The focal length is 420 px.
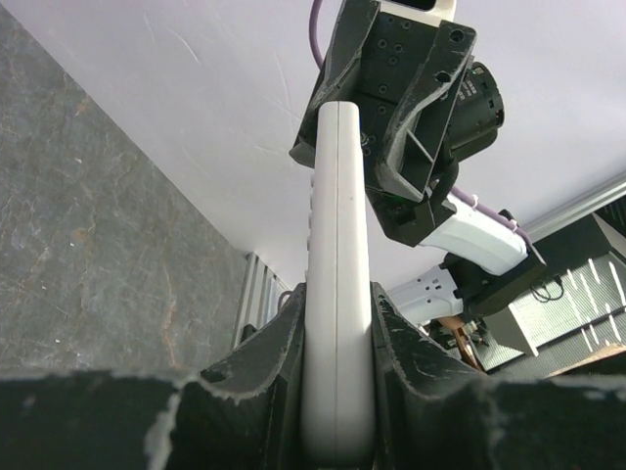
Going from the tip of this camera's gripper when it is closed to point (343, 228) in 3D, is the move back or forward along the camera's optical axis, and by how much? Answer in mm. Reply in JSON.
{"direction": "back", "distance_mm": 28}

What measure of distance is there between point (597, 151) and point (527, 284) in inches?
17.83

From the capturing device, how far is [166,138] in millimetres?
760

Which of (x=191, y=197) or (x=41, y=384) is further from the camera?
(x=191, y=197)

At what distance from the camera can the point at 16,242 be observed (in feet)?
1.454

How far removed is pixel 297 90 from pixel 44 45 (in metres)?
0.384

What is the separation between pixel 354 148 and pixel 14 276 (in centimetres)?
41.4

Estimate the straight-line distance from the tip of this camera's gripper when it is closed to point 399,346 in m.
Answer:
0.063

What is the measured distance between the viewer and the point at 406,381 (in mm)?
66

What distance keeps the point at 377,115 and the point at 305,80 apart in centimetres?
51.7

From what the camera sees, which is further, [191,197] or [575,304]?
[575,304]

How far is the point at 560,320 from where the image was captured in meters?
4.228

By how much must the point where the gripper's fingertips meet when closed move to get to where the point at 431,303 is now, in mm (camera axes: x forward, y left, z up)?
(410, -151, -73)

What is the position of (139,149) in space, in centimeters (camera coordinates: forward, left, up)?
(73.2, 29.0, 14.4)

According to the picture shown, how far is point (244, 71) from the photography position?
2.333 feet

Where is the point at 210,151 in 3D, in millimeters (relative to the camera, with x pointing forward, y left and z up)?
(776, 182, 150)

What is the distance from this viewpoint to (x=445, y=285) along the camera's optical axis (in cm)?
55.9

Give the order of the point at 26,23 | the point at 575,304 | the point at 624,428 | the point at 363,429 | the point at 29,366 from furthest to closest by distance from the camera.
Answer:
1. the point at 575,304
2. the point at 26,23
3. the point at 29,366
4. the point at 363,429
5. the point at 624,428

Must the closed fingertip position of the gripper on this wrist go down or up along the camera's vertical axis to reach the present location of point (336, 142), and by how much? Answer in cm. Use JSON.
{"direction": "up", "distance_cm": 5.1}

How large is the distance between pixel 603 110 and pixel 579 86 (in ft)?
0.250

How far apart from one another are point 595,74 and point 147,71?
769 mm

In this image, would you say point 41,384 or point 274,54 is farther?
point 274,54

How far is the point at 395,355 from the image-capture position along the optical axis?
0.082 metres

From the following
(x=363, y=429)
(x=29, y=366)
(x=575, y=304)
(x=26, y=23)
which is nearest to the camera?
(x=363, y=429)

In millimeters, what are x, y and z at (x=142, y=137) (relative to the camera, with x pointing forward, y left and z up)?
(742, 289, 166)

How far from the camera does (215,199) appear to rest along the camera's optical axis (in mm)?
818

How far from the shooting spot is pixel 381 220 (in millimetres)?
378
